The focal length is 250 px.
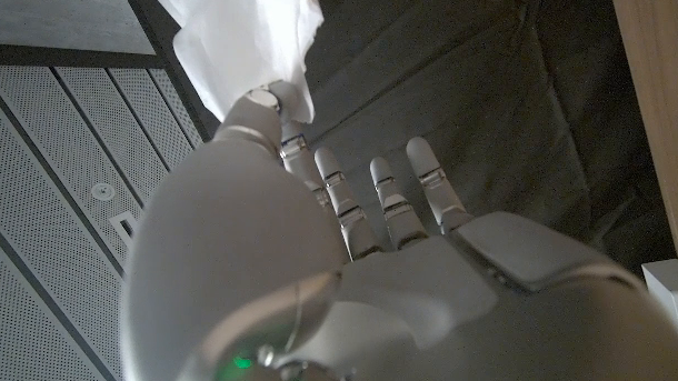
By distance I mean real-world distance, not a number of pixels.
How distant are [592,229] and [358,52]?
0.533m

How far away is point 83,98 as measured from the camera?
1148mm

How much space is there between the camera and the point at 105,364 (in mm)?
890

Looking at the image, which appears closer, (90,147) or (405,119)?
(405,119)

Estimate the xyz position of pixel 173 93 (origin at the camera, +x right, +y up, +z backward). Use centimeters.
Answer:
(-98.5, 53.0, -147.6)

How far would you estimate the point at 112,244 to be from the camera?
1.027 metres

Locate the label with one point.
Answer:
[242,41]

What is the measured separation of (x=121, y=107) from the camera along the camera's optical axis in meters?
1.251

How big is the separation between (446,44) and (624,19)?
21.9cm

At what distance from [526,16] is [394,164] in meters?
0.305

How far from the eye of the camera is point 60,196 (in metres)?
0.966

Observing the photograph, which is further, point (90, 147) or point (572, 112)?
point (90, 147)

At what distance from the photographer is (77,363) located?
847 mm

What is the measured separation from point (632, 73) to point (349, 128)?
0.440 m

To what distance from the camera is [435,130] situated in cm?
48.9

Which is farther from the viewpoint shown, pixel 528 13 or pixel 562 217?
pixel 562 217

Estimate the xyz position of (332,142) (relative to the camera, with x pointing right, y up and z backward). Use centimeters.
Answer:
(-1.4, 10.1, -56.9)

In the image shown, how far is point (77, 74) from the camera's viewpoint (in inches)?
45.86
